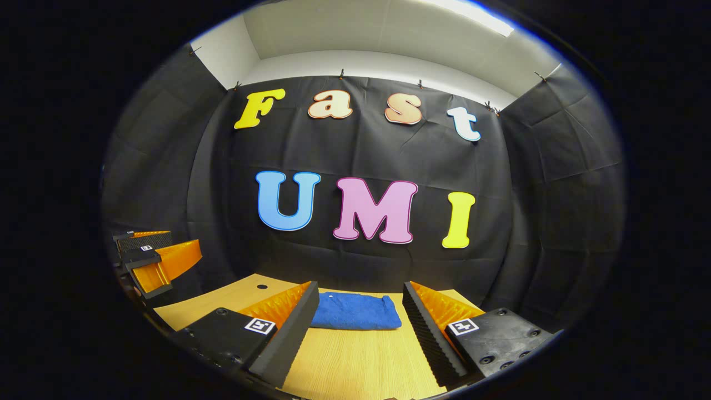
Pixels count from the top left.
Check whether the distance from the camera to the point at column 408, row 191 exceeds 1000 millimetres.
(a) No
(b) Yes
(a)
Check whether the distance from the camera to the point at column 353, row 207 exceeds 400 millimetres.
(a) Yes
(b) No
(a)
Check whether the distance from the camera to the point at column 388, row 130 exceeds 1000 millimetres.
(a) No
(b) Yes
(a)
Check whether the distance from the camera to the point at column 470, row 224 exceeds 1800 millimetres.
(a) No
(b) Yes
(a)
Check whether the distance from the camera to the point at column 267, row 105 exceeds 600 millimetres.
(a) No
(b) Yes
(b)
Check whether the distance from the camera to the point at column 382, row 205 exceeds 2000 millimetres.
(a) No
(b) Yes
(a)
